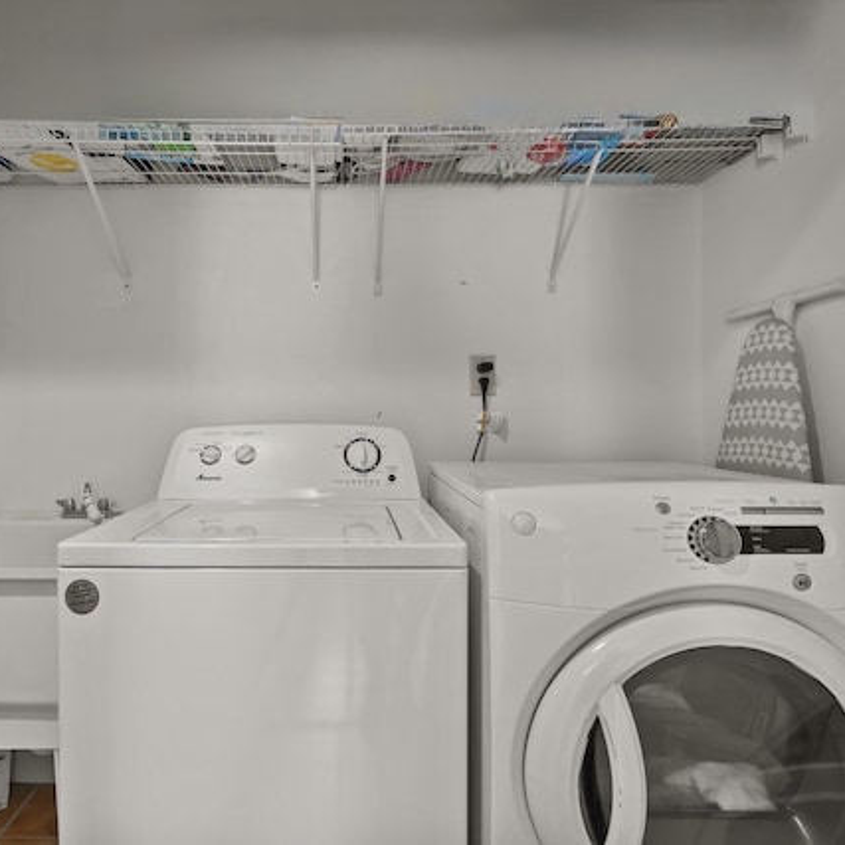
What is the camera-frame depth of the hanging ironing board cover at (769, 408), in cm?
143.5
